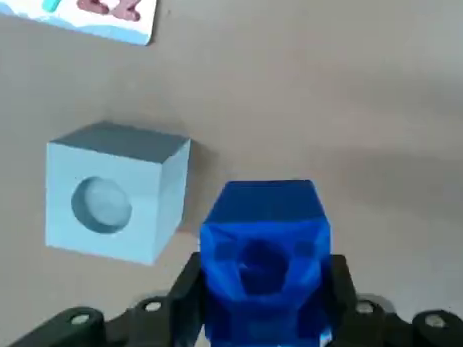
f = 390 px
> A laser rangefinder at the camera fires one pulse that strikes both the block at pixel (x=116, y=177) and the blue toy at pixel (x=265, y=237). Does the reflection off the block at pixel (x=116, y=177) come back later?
yes
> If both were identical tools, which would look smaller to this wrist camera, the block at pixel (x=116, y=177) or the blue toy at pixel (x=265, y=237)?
the block
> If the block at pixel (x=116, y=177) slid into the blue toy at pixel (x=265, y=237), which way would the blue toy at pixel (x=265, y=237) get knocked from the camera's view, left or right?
right
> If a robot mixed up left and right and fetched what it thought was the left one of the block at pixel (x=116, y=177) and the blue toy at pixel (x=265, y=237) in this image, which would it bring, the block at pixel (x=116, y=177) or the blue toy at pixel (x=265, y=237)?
the blue toy
